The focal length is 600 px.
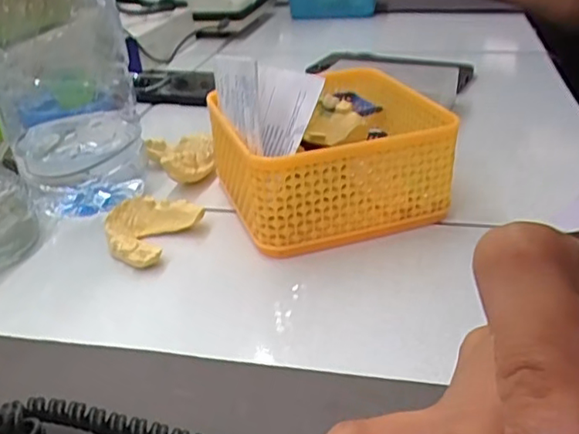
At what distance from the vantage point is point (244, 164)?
0.33 metres

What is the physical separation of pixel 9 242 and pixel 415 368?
26.0 cm

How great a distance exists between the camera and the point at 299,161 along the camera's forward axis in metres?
0.32

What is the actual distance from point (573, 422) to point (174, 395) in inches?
7.86

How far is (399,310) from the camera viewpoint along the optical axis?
0.989 ft

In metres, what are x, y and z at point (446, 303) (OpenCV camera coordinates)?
(0.081, 0.044, 0.305)

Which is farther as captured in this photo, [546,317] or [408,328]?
[408,328]

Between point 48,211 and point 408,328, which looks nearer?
point 408,328

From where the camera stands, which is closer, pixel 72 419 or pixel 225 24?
pixel 72 419

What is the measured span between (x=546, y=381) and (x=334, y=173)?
9.44 inches

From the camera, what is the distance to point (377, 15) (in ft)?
2.51

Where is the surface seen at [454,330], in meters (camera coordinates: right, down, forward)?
(0.079, 0.054, 0.285)

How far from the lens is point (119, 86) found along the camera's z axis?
1.310 ft

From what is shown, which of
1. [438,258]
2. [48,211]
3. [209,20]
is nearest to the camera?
[438,258]

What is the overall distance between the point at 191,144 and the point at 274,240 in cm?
15.6

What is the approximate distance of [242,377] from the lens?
266 mm

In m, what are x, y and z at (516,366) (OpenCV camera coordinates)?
(0.038, 0.025, 0.099)

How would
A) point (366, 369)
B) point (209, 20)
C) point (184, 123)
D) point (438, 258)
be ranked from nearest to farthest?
point (366, 369), point (438, 258), point (184, 123), point (209, 20)

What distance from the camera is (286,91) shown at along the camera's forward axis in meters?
0.35

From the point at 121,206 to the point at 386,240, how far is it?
165 millimetres

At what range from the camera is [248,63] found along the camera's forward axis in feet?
1.07

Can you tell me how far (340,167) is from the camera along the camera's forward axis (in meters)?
0.33

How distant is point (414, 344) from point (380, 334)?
16 millimetres
